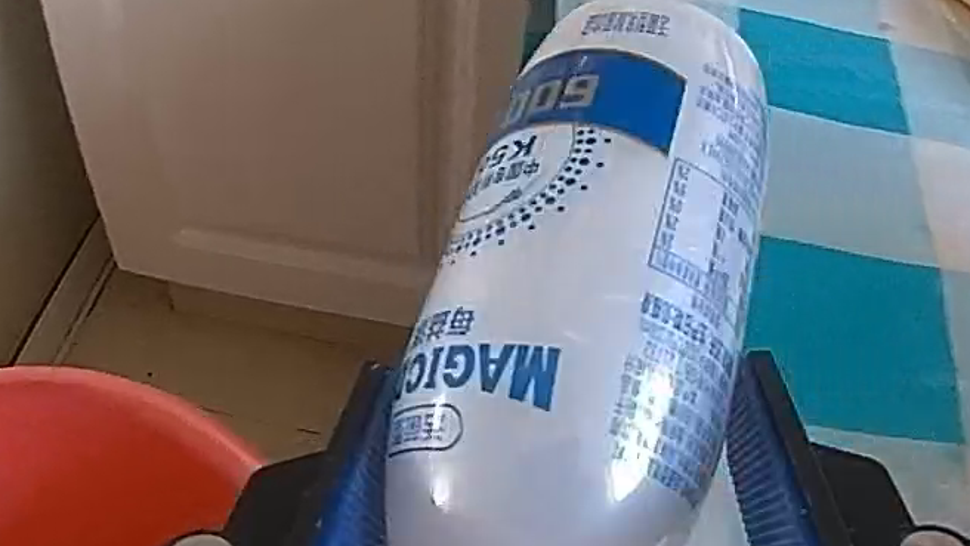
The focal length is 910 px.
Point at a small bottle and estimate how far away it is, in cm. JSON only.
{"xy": [568, 364], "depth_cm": 9.6}
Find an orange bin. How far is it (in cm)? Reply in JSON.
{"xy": [9, 484], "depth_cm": 26.4}
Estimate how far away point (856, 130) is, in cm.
26.6
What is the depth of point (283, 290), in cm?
77.8
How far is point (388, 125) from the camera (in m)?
0.637
